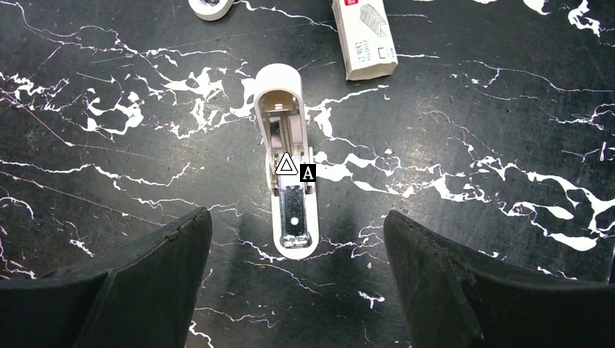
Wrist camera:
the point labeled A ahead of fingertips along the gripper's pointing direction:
40 millimetres.
